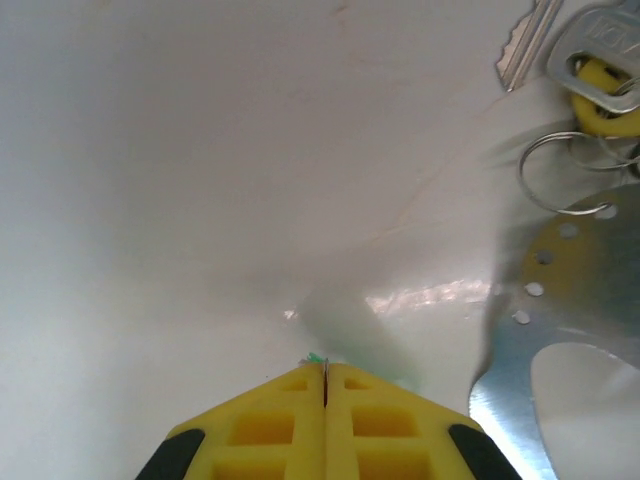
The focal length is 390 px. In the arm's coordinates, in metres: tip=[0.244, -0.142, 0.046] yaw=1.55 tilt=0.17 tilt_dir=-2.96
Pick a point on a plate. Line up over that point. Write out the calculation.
Plate: at (570, 300)
Spot straight below the gripper: (329, 322)
Gap right in the image ≈ 0.065 m
Gap up in the image ≈ 0.013 m
Image right, in the arm's axes = (cos(yaw), sin(yaw)) = (cos(1.55), sin(1.55)) = (0.021, 1.000)
Image up, in the arm's axes = (-sin(yaw), cos(yaw)) = (-1.000, 0.021)
Move = gap right × image right + gap up × image up = 0.065 × (0.021, 1.000) + 0.013 × (-1.000, 0.021) = (-0.012, 0.065) m
Target = tip + move = (0.244, -0.142) + (-0.012, 0.065) = (0.232, -0.077) m
Distance to move = √((-0.012)² + 0.065²) = 0.066 m
Lined up already (within 0.02 m)? 0.066 ≥ 0.02, so no
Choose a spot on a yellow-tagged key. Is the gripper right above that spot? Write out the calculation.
Yellow-tagged key: at (600, 75)
Spot straight below the gripper: (329, 322)
Gap right in the image ≈ 0.067 m
Gap up in the image ≈ 0.070 m
Image right, in the arm's axes = (cos(yaw), sin(yaw)) = (cos(1.55), sin(1.55)) = (0.021, 1.000)
Image up, in the arm's axes = (-sin(yaw), cos(yaw)) = (-1.000, 0.021)
Move = gap right × image right + gap up × image up = 0.067 × (0.021, 1.000) + 0.070 × (-1.000, 0.021) = (-0.069, 0.068) m
Target = tip + move = (0.244, -0.142) + (-0.069, 0.068) = (0.175, -0.074) m
Distance to move = √((-0.069)² + 0.068²) = 0.097 m
Lined up (within 0.02 m)? 0.097 ≥ 0.02, so no
